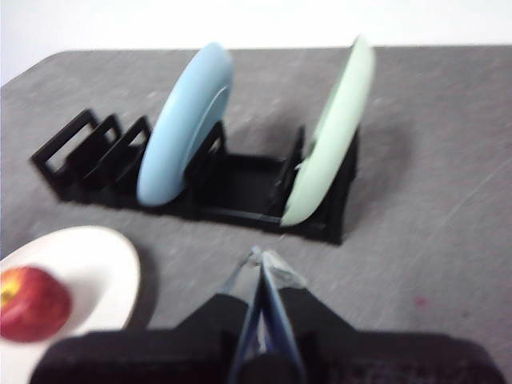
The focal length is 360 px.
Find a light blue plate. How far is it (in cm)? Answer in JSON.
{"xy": [196, 103], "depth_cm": 33.9}
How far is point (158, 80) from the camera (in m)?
0.75
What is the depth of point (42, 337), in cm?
34.5
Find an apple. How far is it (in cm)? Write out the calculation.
Location: (36, 302)
Edge pixels: (36, 267), (36, 340)
Size in the image = 340 - 267 = 73 px
Physical size ~ 6.8 cm
Depth = focal length * physical size / size in the image = 360 * 6.8 / 73 = 33.5 cm
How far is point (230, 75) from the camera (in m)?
0.41
